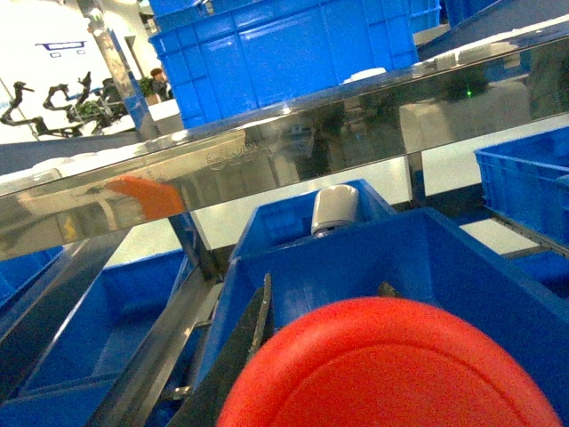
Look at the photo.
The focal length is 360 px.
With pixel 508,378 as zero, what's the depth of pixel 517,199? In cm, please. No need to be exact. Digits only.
76
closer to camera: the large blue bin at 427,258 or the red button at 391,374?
red button
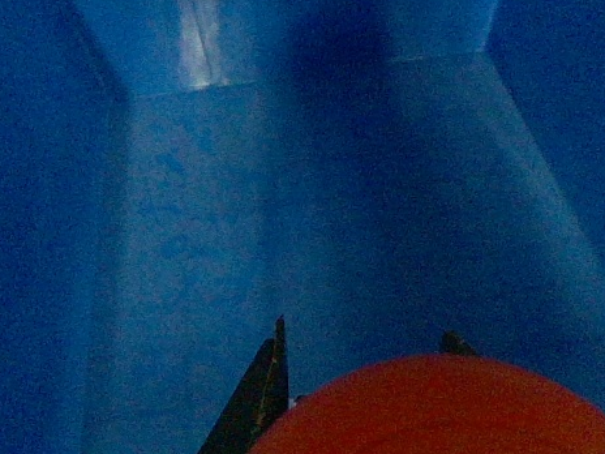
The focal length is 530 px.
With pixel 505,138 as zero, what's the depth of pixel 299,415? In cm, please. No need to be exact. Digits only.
-31
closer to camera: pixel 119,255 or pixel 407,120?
pixel 119,255
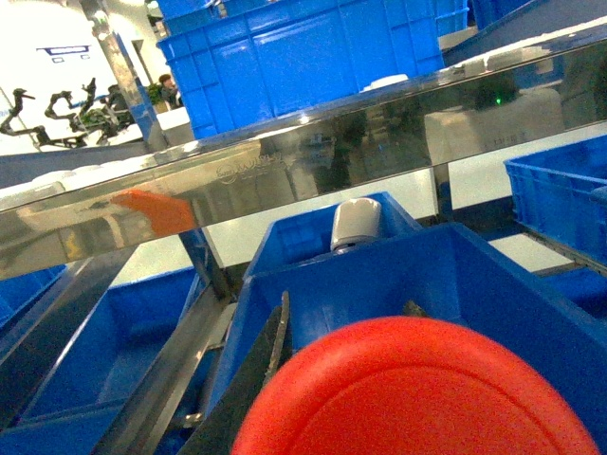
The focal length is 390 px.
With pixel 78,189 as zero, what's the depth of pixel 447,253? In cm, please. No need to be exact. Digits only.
36
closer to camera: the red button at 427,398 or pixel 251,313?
red button at 427,398
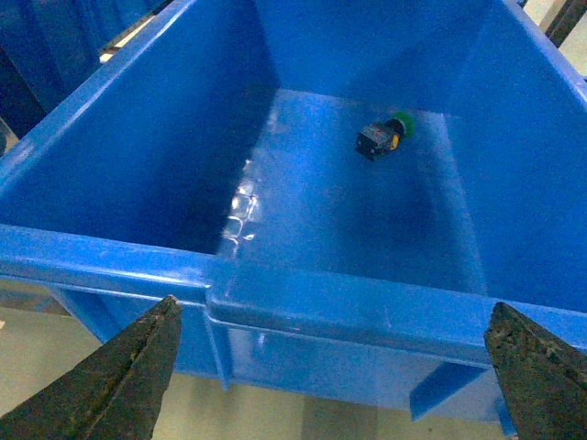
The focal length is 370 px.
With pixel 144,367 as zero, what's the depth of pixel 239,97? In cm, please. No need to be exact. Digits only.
44
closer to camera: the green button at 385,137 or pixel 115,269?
pixel 115,269
